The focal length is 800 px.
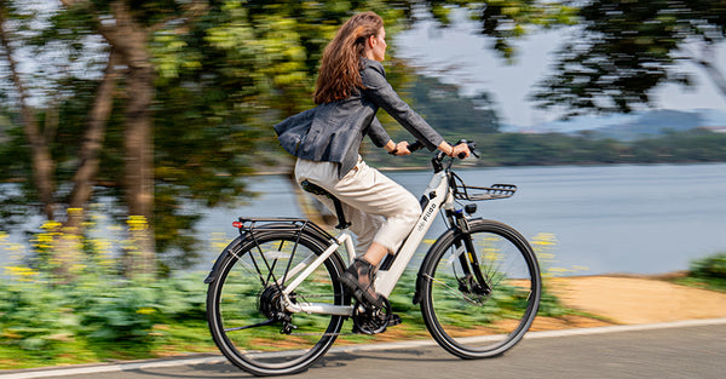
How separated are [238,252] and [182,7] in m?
3.00

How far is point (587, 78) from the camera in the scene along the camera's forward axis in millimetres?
8328

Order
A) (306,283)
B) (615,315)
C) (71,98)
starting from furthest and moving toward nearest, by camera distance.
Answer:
(71,98), (615,315), (306,283)

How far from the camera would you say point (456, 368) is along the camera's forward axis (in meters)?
4.23

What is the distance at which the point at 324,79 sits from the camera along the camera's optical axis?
4.06 meters

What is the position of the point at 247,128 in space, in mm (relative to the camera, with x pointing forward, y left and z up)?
(6941, 997, 522)

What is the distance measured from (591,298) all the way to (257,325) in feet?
11.5

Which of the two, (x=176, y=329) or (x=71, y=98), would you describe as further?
(x=71, y=98)

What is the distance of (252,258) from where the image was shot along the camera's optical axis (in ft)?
13.2

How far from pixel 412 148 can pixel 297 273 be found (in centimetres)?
94

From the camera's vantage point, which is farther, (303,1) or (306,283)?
(303,1)

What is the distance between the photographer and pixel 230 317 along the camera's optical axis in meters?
4.09

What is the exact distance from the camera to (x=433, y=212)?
14.2 feet

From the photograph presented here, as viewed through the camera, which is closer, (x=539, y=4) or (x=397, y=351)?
(x=397, y=351)

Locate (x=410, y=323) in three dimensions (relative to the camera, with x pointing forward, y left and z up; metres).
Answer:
(5.25, -0.31, -0.88)

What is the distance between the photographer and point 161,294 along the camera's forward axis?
4.95 m

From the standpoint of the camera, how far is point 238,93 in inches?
259

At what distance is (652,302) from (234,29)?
4.07m

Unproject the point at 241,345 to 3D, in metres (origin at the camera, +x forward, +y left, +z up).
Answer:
(4.17, 0.63, -0.81)

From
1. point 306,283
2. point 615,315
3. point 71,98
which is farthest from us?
point 71,98

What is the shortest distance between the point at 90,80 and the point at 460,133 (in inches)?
135

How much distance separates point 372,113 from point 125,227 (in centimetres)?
384

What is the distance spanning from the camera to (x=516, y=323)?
15.2ft
